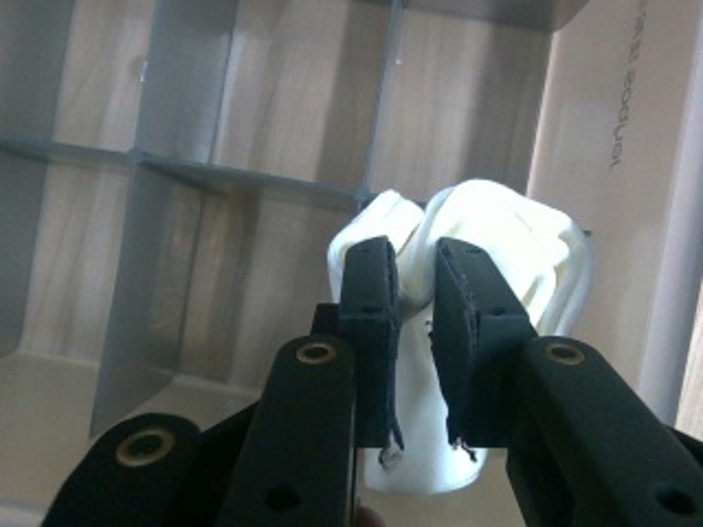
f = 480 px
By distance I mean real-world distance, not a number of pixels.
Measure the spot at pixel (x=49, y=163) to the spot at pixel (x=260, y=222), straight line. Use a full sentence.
A straight line from the spot at pixel (x=49, y=163) to the spot at pixel (x=260, y=222) would be 77 mm long.
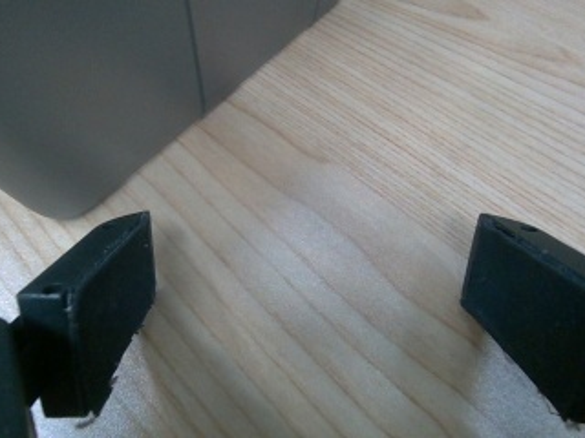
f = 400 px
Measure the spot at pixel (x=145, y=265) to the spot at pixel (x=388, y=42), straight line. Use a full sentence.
A straight line from the spot at pixel (x=145, y=265) to the spot at pixel (x=388, y=42) would be 131 mm long.
